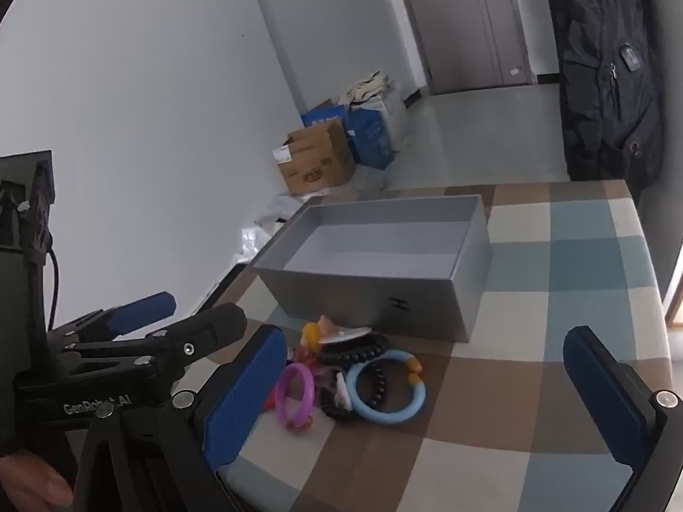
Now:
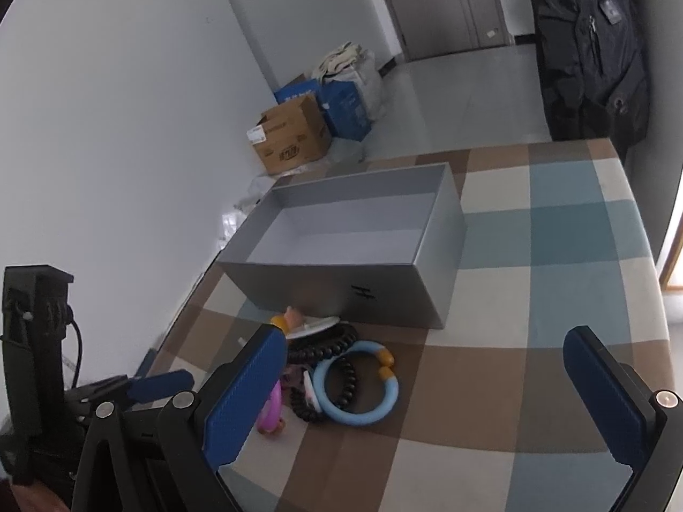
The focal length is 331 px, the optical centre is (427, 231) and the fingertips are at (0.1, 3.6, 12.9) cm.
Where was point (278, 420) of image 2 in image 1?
[307, 417]
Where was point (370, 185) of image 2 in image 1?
[405, 209]
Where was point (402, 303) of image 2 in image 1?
[435, 316]
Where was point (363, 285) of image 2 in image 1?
[400, 297]
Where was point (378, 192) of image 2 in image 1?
[416, 217]
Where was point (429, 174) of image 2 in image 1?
[462, 203]
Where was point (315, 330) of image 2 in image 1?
[348, 337]
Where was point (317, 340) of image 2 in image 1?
[351, 346]
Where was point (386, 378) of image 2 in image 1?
[414, 383]
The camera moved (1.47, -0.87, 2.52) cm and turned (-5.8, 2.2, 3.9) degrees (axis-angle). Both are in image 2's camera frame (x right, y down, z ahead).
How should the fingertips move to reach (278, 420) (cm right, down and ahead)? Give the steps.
In image 1: (307, 417)
Lens distortion: too large to triangulate
Depth: about 17.2 cm
Right of the camera: about -9.6 cm
Down from the camera: about 12.2 cm
From the fingertips = (right, down, depth) - fingertips = (-9.6, 12.2, 17.2) - (0.1, 3.6, 12.9) = (-9.7, 8.6, 4.3) cm
Between the fingers? no
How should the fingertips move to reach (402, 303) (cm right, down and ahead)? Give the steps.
In image 1: (435, 316)
Lens distortion: small
With the camera's turn undone = (435, 316) rotated by (5.8, -2.2, -3.9) degrees = (427, 281)
Parallax in x = 427 - 402 = 25 px
Pixels from centre = 427 - 427 = 0 px
Depth = (focal length * move right - pixels from centre * move ahead) / parallax = (331 * 1.47 - 0 * 2.52) / 25 = (486.57 - 0) / 25 = 486.57 / 25 = 19.5 cm
Right of the camera = (x - centre x) * depth / focal length = (402 - 427) * 19.5 / 331 = -1.5 cm
Down from the camera = (y - centre y) * depth / focal length = (303 - 231) * 19.5 / 331 = 4.2 cm
From the fingertips = (right, down, depth) - fingertips = (-1.5, 4.2, 19.5) - (0.1, 3.6, 12.9) = (-1.6, 0.6, 6.6) cm
Between the fingers? no
